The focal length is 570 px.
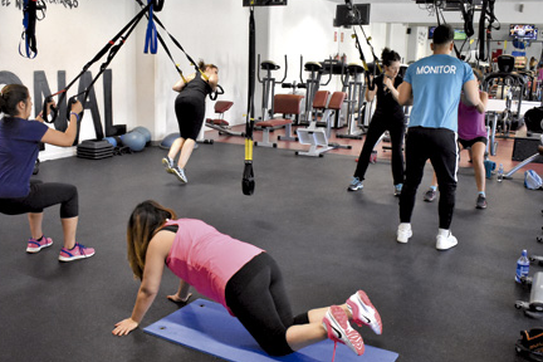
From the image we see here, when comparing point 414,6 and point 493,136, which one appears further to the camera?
point 414,6

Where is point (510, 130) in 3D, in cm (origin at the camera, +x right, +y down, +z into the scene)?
(413, -88, 1006)

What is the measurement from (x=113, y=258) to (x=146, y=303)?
1.19 m

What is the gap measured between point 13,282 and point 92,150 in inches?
149

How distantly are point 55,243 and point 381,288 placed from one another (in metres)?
2.08

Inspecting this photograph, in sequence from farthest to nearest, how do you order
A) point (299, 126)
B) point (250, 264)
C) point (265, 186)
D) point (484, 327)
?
point (299, 126)
point (265, 186)
point (484, 327)
point (250, 264)

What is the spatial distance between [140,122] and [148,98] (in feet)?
1.26

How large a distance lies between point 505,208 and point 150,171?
3.51m

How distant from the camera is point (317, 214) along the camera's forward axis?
4.60 m

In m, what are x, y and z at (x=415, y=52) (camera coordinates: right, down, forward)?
(4.88, -4.38, 19.60)

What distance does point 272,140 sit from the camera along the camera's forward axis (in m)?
8.60

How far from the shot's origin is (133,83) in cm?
765

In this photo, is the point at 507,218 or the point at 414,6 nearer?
the point at 507,218

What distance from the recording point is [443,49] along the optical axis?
3.58 m

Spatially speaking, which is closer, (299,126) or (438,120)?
(438,120)

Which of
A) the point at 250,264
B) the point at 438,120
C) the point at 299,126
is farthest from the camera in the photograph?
the point at 299,126

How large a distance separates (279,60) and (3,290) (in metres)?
8.59

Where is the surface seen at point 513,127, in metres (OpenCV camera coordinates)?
(4.20, -0.93, 10.11)

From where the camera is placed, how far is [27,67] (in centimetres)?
604

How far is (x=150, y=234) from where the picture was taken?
2.22m

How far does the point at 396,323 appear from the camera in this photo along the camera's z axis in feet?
8.90

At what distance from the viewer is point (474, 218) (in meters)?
4.61

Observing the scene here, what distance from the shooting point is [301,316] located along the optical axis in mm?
2198
